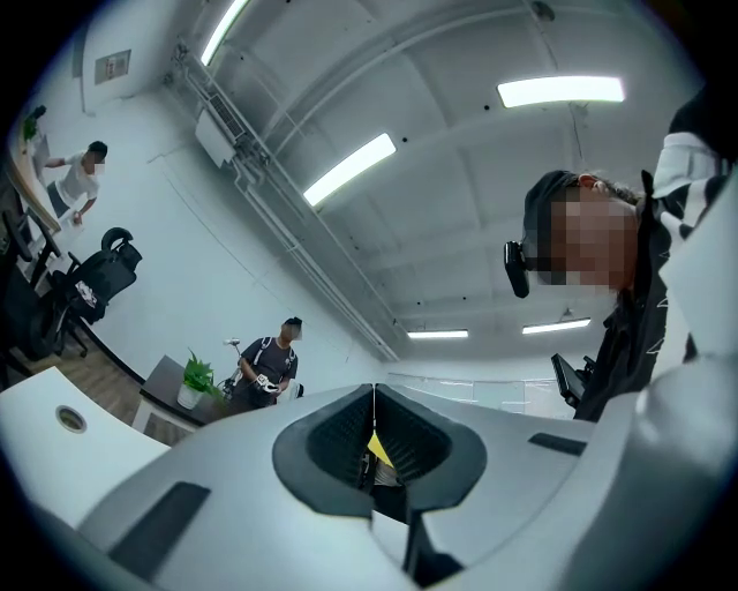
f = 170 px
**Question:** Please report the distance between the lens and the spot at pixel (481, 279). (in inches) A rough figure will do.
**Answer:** The depth is 126 in.

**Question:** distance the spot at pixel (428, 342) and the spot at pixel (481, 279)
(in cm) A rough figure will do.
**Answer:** My estimate is 235 cm.

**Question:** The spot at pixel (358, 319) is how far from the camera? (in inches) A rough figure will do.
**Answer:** Close to 143 in.

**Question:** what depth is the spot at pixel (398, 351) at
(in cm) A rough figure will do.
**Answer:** About 507 cm from the camera.

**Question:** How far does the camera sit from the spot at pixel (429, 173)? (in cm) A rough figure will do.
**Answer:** I'd estimate 215 cm.

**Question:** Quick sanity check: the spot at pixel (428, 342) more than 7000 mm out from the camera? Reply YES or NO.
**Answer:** NO

